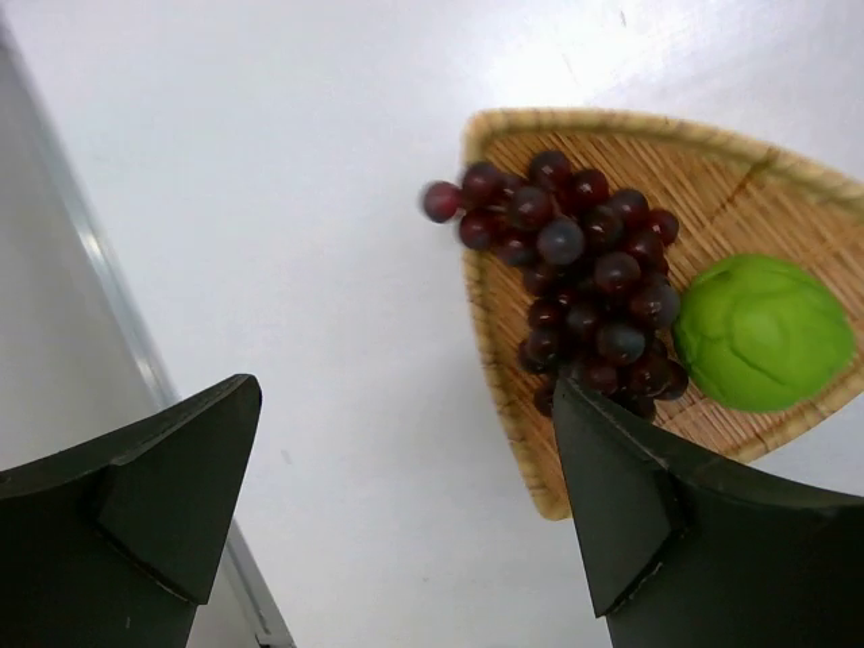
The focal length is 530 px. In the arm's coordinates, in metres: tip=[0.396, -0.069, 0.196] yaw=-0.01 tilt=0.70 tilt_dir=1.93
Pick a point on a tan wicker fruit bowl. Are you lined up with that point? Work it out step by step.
Tan wicker fruit bowl: at (756, 169)
Spot straight below the gripper: (497, 294)
Gap right in the picture ≈ 0.118 m
Gap up in the picture ≈ 0.065 m
Picture right, in the arm's axes = (cos(yaw), sin(yaw)) = (cos(-0.01), sin(-0.01)) = (1.000, -0.010)
Picture up, in the arm's axes = (-sin(yaw), cos(yaw)) = (0.010, 1.000)
Move = gap right · picture right + gap up · picture up = 0.118 · (1.000, -0.010) + 0.065 · (0.010, 1.000) = (0.119, 0.064) m
Target = tip + move = (0.396, -0.069) + (0.119, 0.064) = (0.515, -0.005) m
Length of the move = √(0.119² + 0.064²) = 0.135 m
Lined up (within 0.02 m)? 0.135 ≥ 0.02, so no
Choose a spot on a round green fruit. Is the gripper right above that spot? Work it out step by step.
Round green fruit: at (764, 332)
Spot straight below the gripper: (497, 294)
Gap right in the picture ≈ 0.119 m
Gap up in the picture ≈ -0.001 m
Picture right, in the arm's axes = (cos(yaw), sin(yaw)) = (cos(-0.01), sin(-0.01)) = (1.000, -0.010)
Picture up, in the arm's axes = (-sin(yaw), cos(yaw)) = (0.010, 1.000)
Move = gap right · picture right + gap up · picture up = 0.119 · (1.000, -0.010) + (-0.001) · (0.010, 1.000) = (0.119, -0.002) m
Target = tip + move = (0.396, -0.069) + (0.119, -0.002) = (0.515, -0.071) m
Length of the move = √(0.119² + (-0.002)²) = 0.119 m
Lined up (within 0.02 m)? 0.119 ≥ 0.02, so no
